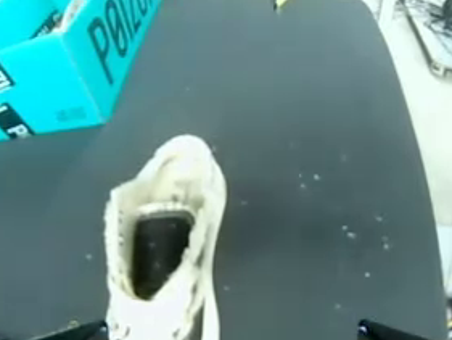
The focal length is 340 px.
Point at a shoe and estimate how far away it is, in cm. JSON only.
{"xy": [163, 216], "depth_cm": 27.1}
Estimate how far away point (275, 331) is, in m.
0.291
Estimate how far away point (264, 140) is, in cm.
40.0
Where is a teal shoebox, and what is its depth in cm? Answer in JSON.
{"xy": [16, 79], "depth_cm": 35.1}
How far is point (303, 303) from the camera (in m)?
0.302
